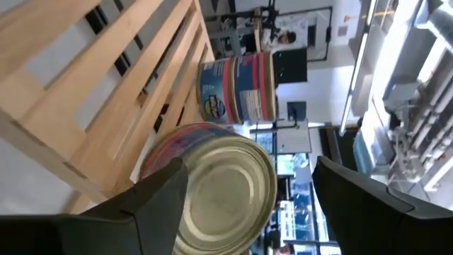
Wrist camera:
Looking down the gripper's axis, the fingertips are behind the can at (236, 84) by 15 centimeters.
